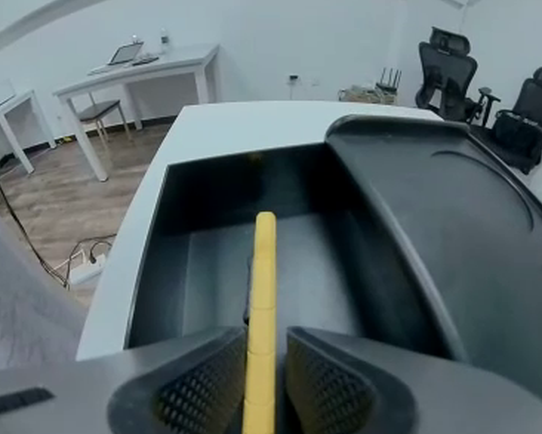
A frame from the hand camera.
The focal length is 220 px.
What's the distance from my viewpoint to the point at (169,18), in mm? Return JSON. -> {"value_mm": 1375}
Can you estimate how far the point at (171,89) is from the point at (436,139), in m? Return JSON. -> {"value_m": 2.297}
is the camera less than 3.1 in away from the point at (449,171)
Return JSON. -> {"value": false}
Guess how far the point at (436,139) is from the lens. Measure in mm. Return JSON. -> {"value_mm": 145}
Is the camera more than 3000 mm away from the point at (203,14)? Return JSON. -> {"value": false}
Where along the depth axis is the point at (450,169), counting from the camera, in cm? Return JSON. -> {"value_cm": 12.4}
